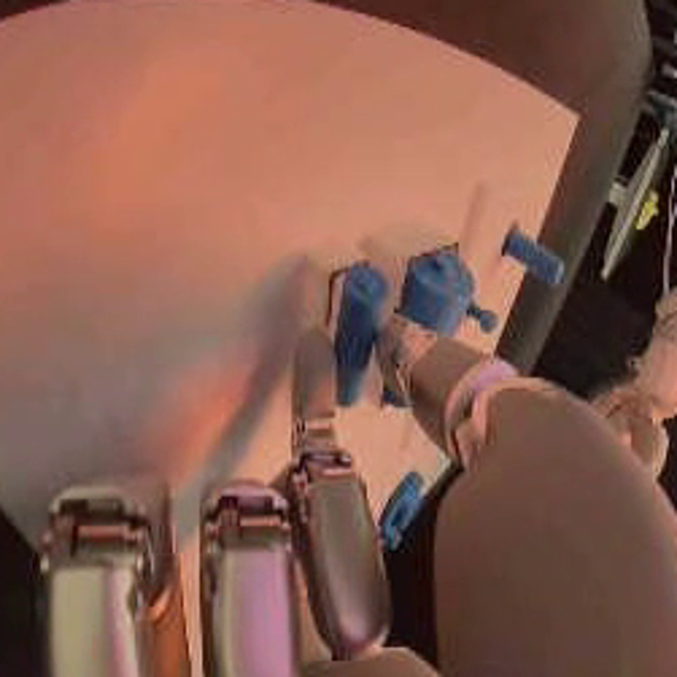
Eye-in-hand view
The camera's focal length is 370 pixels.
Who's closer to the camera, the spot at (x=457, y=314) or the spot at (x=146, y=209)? the spot at (x=146, y=209)
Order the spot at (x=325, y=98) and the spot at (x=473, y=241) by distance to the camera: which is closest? the spot at (x=325, y=98)
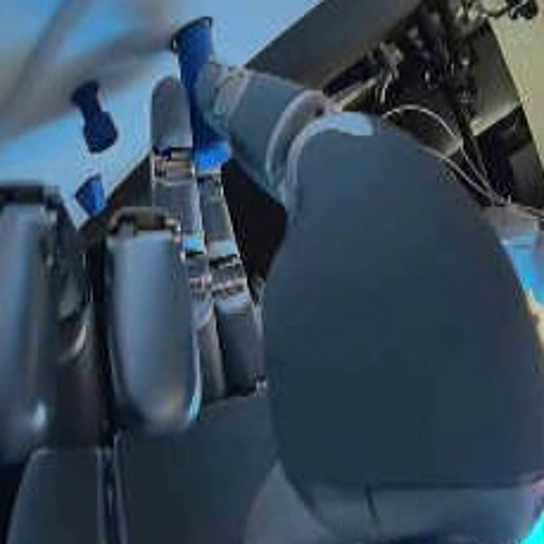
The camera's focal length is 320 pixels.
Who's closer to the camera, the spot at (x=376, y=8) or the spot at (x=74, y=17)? the spot at (x=74, y=17)
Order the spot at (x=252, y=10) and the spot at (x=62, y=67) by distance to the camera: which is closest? the spot at (x=62, y=67)
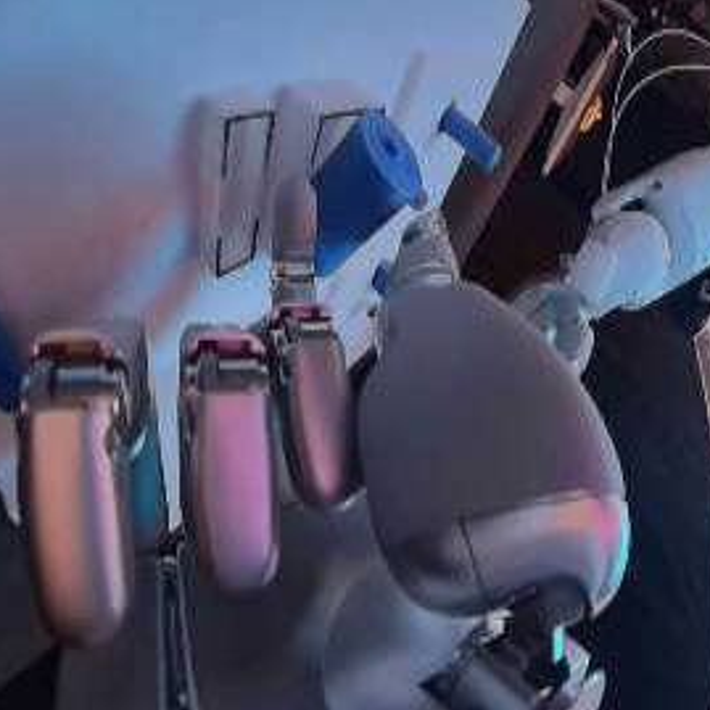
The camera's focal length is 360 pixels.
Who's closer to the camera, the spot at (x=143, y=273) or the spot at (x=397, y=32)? the spot at (x=143, y=273)
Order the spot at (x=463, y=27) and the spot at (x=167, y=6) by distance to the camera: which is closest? the spot at (x=167, y=6)
